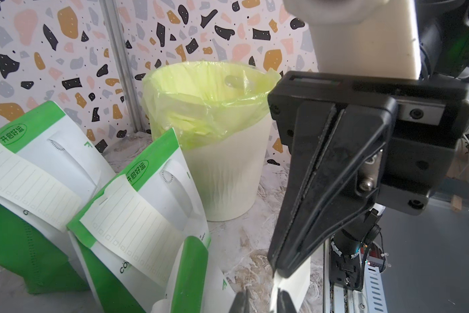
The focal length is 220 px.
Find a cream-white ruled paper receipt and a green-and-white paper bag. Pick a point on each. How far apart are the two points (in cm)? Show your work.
Cream-white ruled paper receipt: at (3, 163), depth ≈ 30.5 cm
Green-and-white paper bag: at (132, 227), depth ≈ 26.9 cm
Offset in the image plane ≈ 21.1 cm
Depth offset = 30.5 − 26.9 = 3.6 cm
Straight-line distance = √(offset in the image plane² + depth offset²) = √(21.1² + 3.6²) = 21.4 cm
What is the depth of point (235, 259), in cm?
50.3
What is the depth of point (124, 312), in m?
0.337
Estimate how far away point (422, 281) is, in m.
0.524
